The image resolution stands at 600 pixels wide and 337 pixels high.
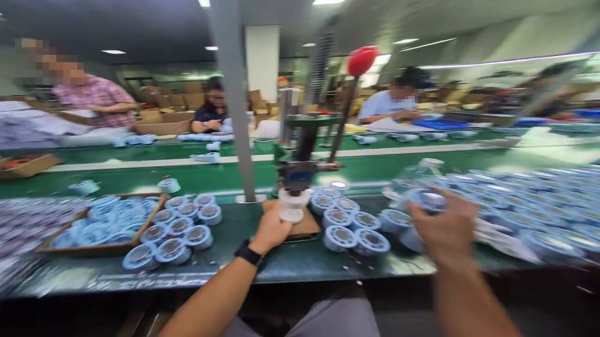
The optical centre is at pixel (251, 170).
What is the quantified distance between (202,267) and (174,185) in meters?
0.364

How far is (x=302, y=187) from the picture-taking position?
285 millimetres

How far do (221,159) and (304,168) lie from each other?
0.574m

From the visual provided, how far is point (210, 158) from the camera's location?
764 mm

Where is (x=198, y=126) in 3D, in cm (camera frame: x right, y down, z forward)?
(-44.3, -48.5, 123.8)

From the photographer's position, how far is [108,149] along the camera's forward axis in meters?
1.082

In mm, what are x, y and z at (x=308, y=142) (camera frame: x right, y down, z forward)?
(83, -53, 216)

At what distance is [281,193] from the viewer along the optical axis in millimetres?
328

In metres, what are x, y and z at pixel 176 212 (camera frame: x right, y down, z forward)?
(-0.209, 0.159, 0.410)

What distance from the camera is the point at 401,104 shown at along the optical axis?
130.4cm

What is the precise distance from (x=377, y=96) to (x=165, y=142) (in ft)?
6.231

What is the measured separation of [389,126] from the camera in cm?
116.1

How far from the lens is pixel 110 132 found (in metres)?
1.165

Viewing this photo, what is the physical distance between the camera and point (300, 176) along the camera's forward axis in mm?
264

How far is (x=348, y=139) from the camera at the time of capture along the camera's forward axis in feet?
3.296
